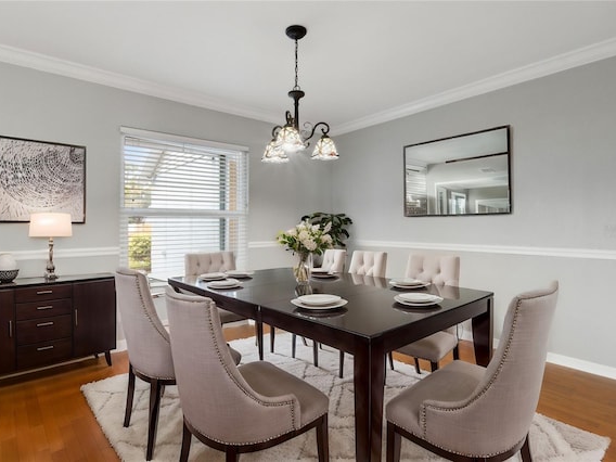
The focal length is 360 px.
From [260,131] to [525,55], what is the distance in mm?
2890

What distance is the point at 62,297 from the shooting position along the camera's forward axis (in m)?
2.89

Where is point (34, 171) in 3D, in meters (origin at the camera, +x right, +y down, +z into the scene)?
(-2.37, -0.51, 3.04)

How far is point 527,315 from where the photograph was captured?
127 cm

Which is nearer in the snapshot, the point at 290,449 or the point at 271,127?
the point at 290,449

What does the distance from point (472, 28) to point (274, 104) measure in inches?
88.7

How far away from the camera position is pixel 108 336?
314cm

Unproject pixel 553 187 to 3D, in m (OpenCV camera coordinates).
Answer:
(2.21, -0.40, 3.32)

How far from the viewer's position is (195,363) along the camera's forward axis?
4.51 ft

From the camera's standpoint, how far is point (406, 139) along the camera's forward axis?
175 inches

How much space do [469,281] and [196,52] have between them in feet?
11.4

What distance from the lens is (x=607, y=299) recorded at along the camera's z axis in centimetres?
306

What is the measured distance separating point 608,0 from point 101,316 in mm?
4442

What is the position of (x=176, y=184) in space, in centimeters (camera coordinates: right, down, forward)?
(-148, -52, 400)

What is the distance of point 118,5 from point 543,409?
154 inches

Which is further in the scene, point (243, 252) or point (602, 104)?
point (243, 252)

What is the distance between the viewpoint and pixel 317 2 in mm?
2374

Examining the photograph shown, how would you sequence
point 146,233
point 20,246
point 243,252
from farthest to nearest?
1. point 243,252
2. point 146,233
3. point 20,246

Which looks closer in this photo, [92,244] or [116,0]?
[116,0]

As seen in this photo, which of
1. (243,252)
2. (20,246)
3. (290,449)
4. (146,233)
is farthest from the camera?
(243,252)

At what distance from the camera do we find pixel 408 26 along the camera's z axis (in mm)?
2685

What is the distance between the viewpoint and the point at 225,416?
136cm

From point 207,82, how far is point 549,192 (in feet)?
11.2
